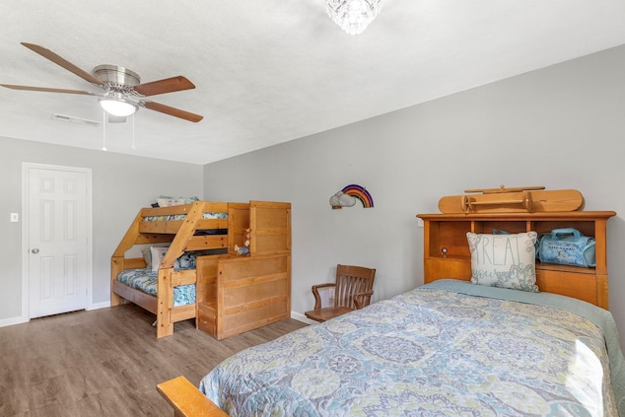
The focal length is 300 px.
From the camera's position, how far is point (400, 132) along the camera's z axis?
2987 mm

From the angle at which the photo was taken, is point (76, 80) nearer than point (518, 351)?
No

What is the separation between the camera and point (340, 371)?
1.01 meters

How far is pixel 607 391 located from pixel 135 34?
279 cm

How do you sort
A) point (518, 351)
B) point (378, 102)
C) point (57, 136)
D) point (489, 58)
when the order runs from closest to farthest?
point (518, 351), point (489, 58), point (378, 102), point (57, 136)

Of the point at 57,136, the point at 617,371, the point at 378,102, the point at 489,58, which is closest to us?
the point at 617,371

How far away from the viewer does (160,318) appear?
343 centimetres

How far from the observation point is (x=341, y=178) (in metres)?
3.52

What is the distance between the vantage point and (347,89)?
2.54 metres

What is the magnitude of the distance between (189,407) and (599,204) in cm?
262

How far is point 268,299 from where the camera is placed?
384cm

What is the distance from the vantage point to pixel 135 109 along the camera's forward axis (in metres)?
2.24

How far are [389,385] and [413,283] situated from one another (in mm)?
2073

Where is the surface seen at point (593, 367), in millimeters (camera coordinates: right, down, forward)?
(1019, 575, 1069)

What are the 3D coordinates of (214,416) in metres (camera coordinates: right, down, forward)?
(-0.34, 0.72, 1.03)

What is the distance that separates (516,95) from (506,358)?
6.84ft

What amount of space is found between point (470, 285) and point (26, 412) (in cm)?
329

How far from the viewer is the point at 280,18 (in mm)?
1629

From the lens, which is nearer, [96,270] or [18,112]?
[18,112]

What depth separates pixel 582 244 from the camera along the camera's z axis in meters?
1.86

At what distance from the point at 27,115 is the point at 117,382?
9.43 ft

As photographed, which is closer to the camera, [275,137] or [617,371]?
[617,371]

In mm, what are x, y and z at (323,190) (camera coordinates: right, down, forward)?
(142, -222, 3709)
